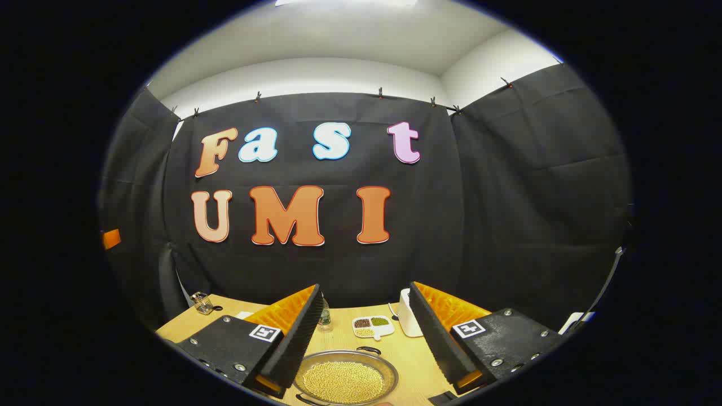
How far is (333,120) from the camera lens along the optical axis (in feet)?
2.751

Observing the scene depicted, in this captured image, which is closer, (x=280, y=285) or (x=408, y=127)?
(x=280, y=285)

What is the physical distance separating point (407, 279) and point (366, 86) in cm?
135.4

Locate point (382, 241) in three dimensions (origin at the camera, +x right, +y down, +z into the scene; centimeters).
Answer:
(10.2, 18.2, 84.1)

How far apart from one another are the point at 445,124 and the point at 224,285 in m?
1.719

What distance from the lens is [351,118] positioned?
85.6 centimetres

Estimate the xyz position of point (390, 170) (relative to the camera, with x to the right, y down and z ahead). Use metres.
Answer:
(0.148, -0.208, 0.870)

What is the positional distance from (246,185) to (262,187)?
3.79 inches

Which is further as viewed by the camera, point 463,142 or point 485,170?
point 463,142

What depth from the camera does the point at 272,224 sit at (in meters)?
0.754

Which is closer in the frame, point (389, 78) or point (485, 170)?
point (485, 170)

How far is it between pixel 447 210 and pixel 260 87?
4.834 feet

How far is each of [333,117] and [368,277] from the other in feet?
3.076

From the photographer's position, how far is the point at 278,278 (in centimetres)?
75.6

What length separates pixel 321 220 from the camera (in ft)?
2.635

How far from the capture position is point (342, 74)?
3.070 feet

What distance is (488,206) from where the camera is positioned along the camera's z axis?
2.489ft

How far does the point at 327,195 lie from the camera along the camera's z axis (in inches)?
31.92

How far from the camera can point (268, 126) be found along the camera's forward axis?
77.9 cm

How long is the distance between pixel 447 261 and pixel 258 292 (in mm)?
1030

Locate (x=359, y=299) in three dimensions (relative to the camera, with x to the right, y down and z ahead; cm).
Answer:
(-0.9, 53.2, 81.0)
